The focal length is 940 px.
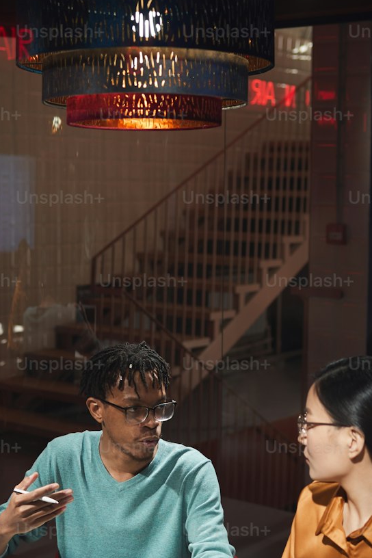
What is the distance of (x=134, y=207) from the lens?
4514mm

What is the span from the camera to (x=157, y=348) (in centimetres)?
463

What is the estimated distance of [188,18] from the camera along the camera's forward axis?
1961 millimetres

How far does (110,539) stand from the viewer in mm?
2553

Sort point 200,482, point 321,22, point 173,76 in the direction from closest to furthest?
point 173,76
point 200,482
point 321,22

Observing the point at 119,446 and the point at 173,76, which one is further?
the point at 119,446

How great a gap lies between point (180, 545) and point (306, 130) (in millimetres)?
2250

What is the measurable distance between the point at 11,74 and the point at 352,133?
1642 mm

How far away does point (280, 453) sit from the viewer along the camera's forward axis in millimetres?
4509

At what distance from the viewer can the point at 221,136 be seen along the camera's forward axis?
443 cm

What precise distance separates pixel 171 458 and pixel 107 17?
4.00 feet

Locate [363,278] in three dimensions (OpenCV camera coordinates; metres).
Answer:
(0.78, 0.00, 4.14)

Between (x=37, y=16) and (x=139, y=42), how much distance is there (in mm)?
309

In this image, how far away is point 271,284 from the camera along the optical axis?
4389mm

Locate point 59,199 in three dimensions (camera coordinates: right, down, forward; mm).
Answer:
(-607, -384, 4521)

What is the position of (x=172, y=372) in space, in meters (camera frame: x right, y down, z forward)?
(-0.07, 0.45, 4.65)

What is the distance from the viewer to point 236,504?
4.62 metres

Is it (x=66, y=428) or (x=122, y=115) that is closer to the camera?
(x=122, y=115)

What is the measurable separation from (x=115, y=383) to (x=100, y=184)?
2.09 meters

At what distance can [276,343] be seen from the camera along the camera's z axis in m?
4.39

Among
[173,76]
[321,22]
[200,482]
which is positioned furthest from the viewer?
[321,22]

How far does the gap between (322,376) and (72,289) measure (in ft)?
8.43

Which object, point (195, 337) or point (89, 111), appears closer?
point (89, 111)
